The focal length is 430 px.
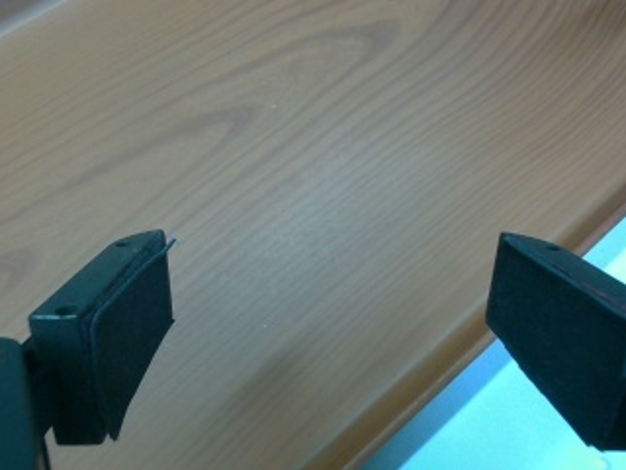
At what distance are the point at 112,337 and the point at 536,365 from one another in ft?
0.259

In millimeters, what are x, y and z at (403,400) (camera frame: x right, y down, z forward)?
(26, 48, 125)

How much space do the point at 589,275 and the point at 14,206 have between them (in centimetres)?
18.8

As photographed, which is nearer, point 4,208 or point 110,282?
point 110,282

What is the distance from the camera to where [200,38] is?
19.6 centimetres

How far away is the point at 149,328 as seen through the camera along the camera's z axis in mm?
85

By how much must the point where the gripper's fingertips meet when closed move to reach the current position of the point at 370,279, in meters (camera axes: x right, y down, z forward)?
(0.016, 0.007, 0.028)

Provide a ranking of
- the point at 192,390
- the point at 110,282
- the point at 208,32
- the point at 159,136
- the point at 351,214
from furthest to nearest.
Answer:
the point at 208,32 → the point at 159,136 → the point at 351,214 → the point at 192,390 → the point at 110,282

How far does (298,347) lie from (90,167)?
0.112m

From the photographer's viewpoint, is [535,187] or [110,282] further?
[535,187]

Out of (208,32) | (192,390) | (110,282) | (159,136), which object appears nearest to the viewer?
(110,282)

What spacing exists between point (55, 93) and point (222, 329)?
0.140 m

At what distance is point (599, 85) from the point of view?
6.74 inches

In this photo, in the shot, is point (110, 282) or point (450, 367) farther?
point (450, 367)

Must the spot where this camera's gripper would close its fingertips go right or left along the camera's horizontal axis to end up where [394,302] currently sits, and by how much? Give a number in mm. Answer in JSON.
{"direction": "right", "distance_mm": 23}

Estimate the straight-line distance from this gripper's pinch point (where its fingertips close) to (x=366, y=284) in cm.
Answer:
3.2

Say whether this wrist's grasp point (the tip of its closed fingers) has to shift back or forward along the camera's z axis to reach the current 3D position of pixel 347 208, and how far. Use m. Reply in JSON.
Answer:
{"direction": "forward", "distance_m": 0.040}

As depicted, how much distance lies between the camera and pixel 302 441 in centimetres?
12.1

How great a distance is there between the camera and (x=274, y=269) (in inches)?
5.69

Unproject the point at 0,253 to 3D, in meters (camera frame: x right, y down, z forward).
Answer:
(-0.117, 0.007, 0.152)

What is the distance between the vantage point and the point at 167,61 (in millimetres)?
191

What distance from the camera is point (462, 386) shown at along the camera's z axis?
4.92 inches

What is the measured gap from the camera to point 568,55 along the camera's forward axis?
17.9 centimetres

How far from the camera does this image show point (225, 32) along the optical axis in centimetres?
19.6

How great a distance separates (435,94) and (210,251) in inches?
4.26

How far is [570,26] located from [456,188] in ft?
0.319

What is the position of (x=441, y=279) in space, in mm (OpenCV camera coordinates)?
(41, 14, 140)
